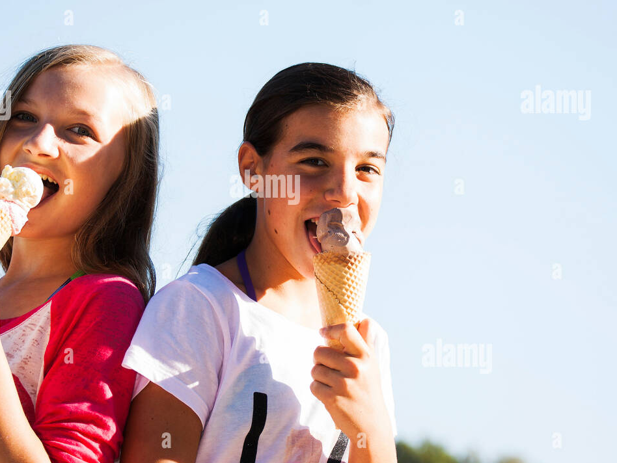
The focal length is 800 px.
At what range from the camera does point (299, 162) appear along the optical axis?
4104mm

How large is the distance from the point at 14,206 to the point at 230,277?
113 centimetres

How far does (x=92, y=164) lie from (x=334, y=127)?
124 cm

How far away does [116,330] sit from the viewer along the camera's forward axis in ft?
11.8

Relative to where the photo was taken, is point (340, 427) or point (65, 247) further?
point (65, 247)

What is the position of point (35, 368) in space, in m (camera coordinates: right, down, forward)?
(-1.24, 0.62, 3.60)

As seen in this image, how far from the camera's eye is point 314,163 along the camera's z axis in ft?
13.5

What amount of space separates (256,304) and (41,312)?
102cm

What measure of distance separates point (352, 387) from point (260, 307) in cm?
72

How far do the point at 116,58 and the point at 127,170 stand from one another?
68 cm

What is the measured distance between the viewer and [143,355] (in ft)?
11.3

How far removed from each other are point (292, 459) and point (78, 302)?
121 centimetres

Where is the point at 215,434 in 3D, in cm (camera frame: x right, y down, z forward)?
(-41, 89, 353)

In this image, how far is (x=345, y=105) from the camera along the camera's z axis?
4.19 m

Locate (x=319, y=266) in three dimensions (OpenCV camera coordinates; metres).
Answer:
(0.05, 0.17, 3.78)

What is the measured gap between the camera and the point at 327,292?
3.72 metres

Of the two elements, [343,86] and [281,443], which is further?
[343,86]

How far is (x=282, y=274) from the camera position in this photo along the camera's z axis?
421cm

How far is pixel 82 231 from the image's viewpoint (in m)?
4.08

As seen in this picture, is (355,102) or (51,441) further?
(355,102)

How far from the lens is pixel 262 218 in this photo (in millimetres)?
4297
